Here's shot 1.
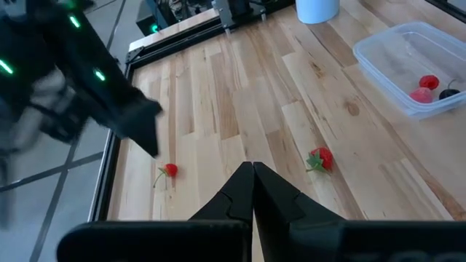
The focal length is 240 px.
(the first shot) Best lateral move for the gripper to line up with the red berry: right.
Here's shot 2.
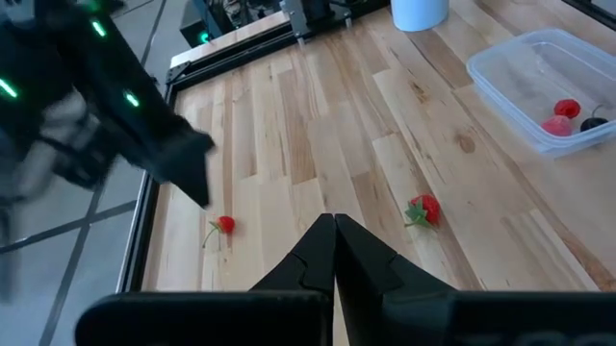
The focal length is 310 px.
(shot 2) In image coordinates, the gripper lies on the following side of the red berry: left.
